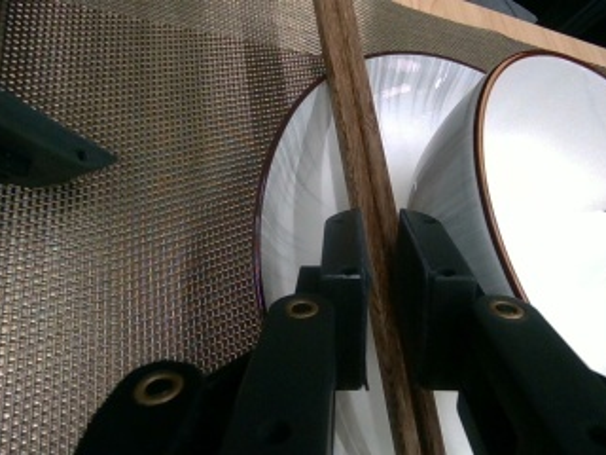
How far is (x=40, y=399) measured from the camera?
0.354 feet

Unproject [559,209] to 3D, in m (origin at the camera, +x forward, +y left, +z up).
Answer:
(0.132, -0.087, 0.006)

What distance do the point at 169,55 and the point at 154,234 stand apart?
0.07 meters

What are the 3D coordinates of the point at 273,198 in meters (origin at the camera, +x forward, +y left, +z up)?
(0.118, 0.008, 0.008)

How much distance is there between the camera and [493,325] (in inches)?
2.47

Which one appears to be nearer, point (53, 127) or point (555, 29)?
point (53, 127)

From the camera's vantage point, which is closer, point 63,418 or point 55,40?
point 63,418

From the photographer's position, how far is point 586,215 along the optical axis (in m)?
0.13

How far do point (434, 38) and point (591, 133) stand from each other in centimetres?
12.3

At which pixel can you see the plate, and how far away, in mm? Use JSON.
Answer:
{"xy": [307, 218], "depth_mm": 138}

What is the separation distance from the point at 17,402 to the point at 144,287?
0.129 feet

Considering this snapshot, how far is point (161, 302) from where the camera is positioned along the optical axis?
0.13 meters

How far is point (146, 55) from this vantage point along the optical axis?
15.5 cm

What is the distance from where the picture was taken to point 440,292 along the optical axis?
0.07 meters

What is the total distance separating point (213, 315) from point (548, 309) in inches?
4.11

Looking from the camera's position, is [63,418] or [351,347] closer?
[351,347]

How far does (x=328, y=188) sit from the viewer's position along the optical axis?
0.14 metres

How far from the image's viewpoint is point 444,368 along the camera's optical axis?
7.6cm
